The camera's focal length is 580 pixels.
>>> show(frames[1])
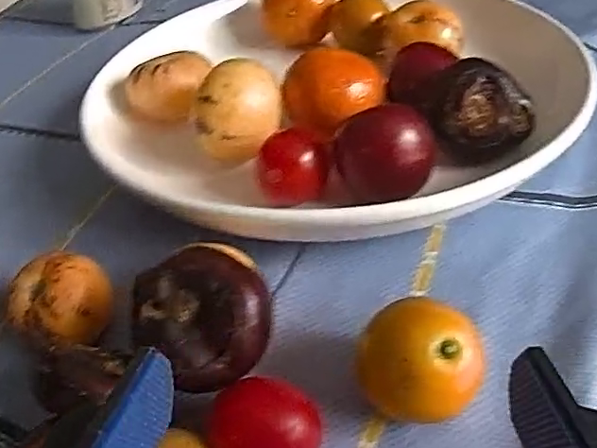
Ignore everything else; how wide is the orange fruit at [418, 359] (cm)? 3.6
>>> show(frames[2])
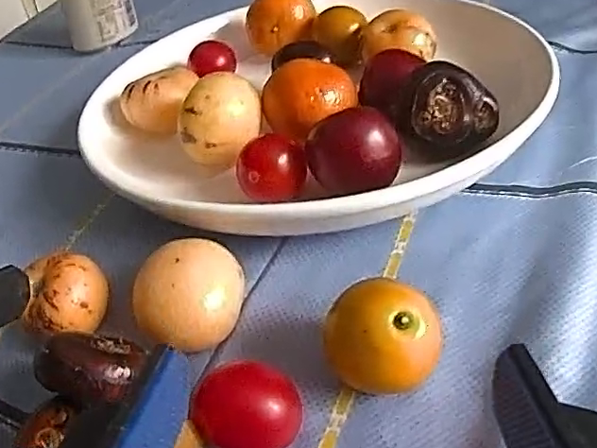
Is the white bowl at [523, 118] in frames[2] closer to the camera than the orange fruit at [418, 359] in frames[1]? No.
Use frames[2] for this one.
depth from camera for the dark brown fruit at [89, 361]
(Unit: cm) 16.5
